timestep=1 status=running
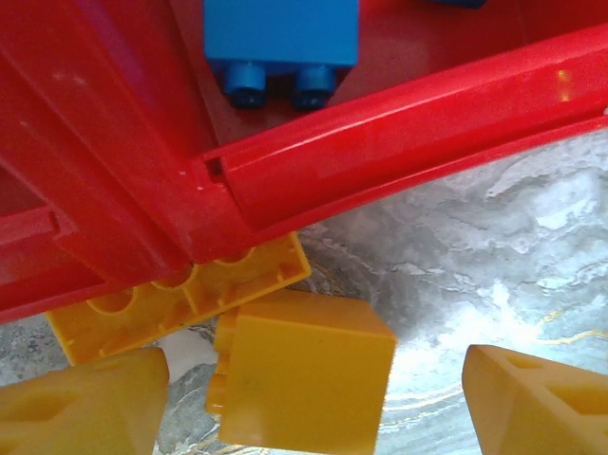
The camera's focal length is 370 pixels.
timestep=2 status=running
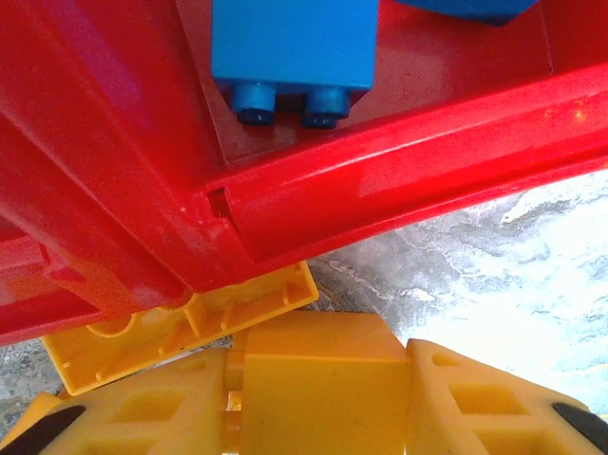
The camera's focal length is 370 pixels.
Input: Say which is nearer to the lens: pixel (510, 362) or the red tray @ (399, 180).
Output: Should be the red tray @ (399, 180).
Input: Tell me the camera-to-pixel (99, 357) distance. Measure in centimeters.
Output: Approximately 8.9 cm.
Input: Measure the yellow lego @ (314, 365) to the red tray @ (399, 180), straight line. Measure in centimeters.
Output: About 4.2 cm, straight-line.
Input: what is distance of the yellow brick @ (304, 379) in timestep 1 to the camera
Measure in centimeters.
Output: The yellow brick @ (304, 379) in timestep 1 sits about 8.7 cm away.
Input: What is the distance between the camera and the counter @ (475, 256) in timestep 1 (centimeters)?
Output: Maybe 12.1 cm.
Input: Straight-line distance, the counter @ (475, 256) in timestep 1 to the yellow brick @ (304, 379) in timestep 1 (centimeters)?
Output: 7.0 cm or so.
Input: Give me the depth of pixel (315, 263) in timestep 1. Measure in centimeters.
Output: Roughly 11.7 cm from the viewpoint.
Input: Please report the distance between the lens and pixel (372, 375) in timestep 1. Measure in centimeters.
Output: I'd estimate 8.8 cm.
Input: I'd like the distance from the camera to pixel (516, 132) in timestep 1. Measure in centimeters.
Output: Around 8.0 cm.
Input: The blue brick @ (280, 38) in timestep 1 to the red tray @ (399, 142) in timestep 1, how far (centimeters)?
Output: Just about 3.2 cm.
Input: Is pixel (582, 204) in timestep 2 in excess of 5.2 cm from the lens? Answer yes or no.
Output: yes
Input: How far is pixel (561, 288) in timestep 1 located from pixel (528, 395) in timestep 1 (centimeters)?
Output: I'd say 7.5 cm.
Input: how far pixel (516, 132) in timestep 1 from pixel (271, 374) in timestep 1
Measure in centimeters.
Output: ~7.7 cm
